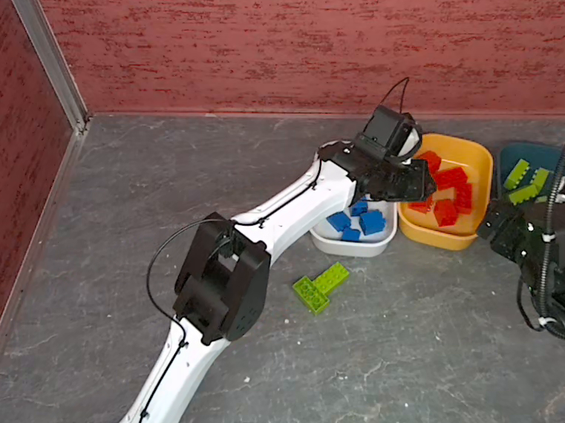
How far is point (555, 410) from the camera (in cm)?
84.0
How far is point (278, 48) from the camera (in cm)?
112.2
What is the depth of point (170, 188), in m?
1.11
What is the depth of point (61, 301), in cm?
94.4
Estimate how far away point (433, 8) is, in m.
1.04
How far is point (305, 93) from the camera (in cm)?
122.5
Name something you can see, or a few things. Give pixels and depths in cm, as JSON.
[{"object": "green lego brick", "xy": [539, 182], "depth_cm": 108.8}, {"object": "green lego brick long", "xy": [331, 279], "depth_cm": 96.3}, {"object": "narrow green lego brick", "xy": [310, 294], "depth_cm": 94.2}]
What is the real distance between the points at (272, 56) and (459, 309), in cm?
62.5
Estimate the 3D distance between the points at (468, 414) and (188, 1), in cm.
87.5
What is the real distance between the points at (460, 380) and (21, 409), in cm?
69.1
